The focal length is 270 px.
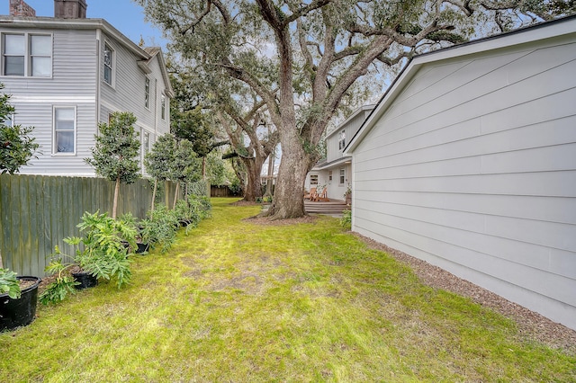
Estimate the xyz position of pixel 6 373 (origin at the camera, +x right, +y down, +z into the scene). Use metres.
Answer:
(-2.29, 1.48, 2.21)

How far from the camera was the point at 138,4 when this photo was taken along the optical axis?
10.0 metres

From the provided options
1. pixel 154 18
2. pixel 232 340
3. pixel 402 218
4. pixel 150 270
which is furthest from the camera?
pixel 154 18

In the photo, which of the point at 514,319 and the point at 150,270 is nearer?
the point at 514,319

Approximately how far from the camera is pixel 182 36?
10.4 m

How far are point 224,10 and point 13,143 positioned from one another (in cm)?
953

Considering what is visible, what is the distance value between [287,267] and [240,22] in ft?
33.7

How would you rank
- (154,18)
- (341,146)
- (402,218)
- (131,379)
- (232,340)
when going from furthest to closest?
(341,146) → (154,18) → (402,218) → (232,340) → (131,379)

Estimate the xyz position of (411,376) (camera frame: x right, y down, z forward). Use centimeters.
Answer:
(101, 151, 221)

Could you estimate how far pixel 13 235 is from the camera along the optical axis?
368 cm

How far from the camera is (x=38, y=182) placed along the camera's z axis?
407 centimetres

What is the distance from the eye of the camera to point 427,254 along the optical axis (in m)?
5.09

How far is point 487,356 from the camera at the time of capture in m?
2.43

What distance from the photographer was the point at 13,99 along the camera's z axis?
369 inches

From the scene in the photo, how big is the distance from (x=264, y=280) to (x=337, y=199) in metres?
14.5

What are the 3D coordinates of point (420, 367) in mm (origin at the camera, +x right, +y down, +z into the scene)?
(1135, 1505, 2318)

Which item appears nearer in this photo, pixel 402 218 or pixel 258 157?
pixel 402 218

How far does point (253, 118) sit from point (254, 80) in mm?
11021

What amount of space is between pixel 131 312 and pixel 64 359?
906mm

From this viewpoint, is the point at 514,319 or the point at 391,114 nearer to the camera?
the point at 514,319

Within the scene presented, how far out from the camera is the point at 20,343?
2.58 m

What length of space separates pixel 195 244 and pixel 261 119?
1692 cm

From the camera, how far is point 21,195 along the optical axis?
379 cm
